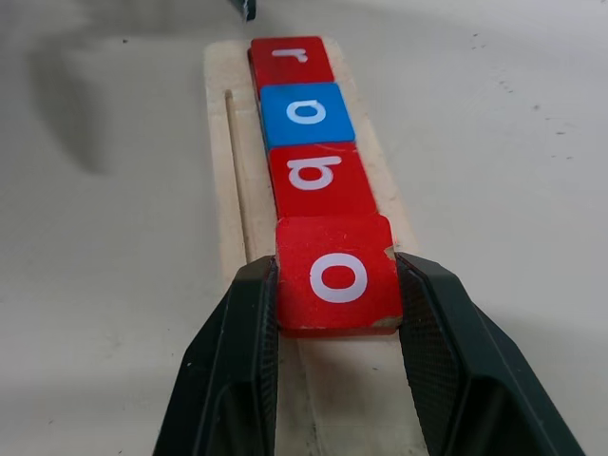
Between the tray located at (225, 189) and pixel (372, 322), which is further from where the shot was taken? The tray located at (225, 189).
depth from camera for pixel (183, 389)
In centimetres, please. Estimated at 5.8 centimetres.
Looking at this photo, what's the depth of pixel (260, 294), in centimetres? I'd say 7.6 centimetres.
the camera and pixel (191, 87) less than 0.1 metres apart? nope
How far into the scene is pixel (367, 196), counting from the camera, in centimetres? 11.6 centimetres, roughly.
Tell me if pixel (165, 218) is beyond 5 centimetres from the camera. yep
